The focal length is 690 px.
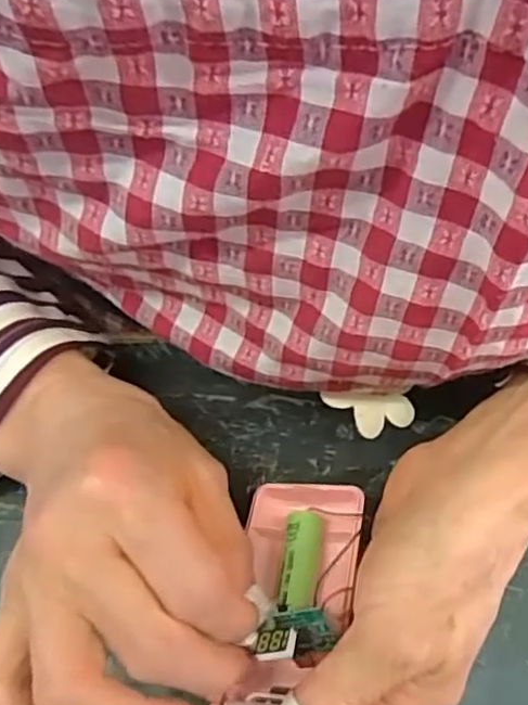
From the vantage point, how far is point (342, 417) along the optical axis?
0.30 metres

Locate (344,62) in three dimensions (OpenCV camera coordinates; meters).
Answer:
(0.020, -0.066, 0.163)

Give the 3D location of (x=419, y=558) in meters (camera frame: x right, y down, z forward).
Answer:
(0.046, 0.060, 0.193)

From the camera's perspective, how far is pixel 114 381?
26.3 centimetres

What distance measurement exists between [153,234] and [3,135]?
4.5 cm

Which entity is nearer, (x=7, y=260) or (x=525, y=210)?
(x=525, y=210)

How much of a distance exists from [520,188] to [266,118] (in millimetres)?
66

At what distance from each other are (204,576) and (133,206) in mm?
110

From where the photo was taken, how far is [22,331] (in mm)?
268

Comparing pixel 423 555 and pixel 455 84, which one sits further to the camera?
pixel 423 555

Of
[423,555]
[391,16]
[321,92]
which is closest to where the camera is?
[391,16]

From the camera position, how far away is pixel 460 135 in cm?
16.3

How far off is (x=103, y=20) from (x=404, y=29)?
0.07m

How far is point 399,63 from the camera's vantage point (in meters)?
0.15

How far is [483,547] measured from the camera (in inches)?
7.60

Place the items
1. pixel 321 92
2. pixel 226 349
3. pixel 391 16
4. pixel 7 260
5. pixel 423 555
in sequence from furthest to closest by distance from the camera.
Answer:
1. pixel 7 260
2. pixel 226 349
3. pixel 423 555
4. pixel 321 92
5. pixel 391 16

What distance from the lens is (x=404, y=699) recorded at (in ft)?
0.66

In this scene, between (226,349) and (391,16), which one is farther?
(226,349)

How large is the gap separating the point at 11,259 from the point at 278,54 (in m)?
0.19

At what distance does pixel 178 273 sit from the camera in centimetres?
23.7

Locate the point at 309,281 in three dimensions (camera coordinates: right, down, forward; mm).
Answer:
(16, -22, 217)

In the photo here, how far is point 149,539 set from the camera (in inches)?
8.13
